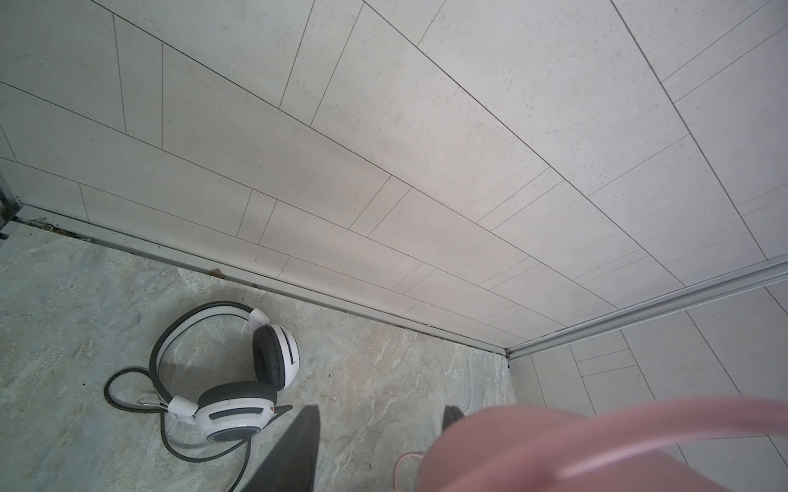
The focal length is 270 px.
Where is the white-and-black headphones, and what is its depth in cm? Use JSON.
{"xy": [231, 412], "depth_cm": 35.5}
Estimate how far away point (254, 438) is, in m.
0.432
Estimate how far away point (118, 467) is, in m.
0.341
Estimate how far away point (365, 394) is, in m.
0.568
